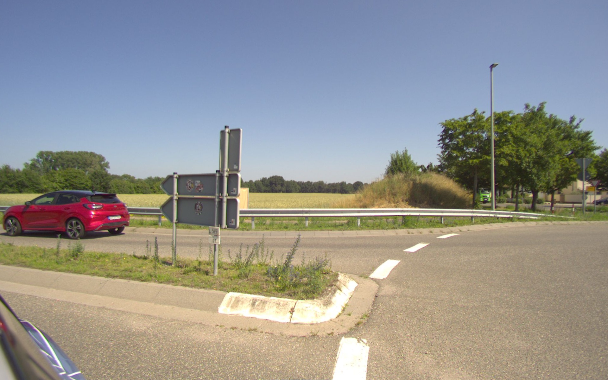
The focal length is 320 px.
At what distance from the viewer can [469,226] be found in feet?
42.7

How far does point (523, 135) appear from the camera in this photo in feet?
74.8

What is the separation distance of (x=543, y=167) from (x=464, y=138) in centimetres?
619

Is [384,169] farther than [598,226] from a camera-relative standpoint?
Yes

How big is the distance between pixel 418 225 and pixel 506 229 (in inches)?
163

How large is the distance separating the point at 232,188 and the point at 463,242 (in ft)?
24.7

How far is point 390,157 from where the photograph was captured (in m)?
44.9

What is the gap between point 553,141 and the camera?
23373 mm

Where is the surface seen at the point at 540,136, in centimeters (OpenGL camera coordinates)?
(1813, 379, -2378)

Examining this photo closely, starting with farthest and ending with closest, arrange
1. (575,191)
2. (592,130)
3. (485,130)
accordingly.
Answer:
(575,191)
(592,130)
(485,130)

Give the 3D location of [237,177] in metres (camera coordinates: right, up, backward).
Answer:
(-0.90, 0.16, -4.62)

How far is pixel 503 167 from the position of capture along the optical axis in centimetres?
2322

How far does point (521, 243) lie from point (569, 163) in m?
25.0

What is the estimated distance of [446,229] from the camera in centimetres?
1225

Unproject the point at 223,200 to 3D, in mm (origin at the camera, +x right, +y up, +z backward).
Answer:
(-1126, -173, -4712)

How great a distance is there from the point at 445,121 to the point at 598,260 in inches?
827

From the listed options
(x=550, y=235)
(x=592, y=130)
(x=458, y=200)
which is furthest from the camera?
(x=592, y=130)

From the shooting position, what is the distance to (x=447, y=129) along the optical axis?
25656mm

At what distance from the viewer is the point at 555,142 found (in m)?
23.3

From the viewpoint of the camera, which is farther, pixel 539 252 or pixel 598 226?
pixel 598 226

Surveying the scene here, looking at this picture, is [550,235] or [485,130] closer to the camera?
[550,235]

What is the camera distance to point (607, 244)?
866 centimetres

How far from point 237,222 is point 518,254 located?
6667 millimetres
